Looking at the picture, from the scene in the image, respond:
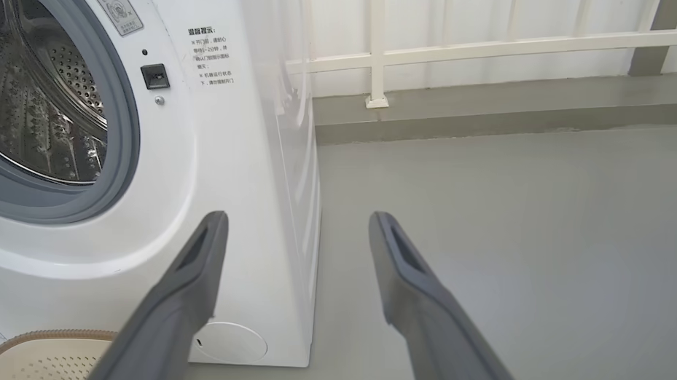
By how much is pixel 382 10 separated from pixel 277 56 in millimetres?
698

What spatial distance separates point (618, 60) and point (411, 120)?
27.03 inches

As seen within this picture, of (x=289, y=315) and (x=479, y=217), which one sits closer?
(x=289, y=315)

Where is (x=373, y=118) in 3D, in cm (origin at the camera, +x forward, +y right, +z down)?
(106.8, 10.7, -21.1)

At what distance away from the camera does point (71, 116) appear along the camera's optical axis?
618mm

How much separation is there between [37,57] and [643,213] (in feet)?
4.063

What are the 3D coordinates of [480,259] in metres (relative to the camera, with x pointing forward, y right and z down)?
(0.712, 0.263, 0.128)

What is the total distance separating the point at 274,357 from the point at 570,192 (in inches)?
28.61

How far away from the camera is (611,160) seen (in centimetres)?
94.2

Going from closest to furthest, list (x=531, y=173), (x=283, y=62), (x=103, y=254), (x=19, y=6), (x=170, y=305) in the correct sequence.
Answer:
(x=170, y=305) → (x=283, y=62) → (x=103, y=254) → (x=19, y=6) → (x=531, y=173)

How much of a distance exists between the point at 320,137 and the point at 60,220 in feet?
2.547

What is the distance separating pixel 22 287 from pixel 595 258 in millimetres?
929

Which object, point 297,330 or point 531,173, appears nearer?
point 297,330

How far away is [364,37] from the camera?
101.0 cm

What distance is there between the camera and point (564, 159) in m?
0.958

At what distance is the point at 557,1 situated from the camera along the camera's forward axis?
99.0cm

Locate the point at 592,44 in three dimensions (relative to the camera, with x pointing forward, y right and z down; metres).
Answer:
(1.030, 0.701, -0.401)

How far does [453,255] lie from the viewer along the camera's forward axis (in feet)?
2.374

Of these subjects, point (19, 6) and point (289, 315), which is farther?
point (19, 6)

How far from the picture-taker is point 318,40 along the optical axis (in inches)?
39.82

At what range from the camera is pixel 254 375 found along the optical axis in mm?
545

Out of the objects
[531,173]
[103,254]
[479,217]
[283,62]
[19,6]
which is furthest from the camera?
[531,173]

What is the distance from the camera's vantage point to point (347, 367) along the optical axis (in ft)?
1.819
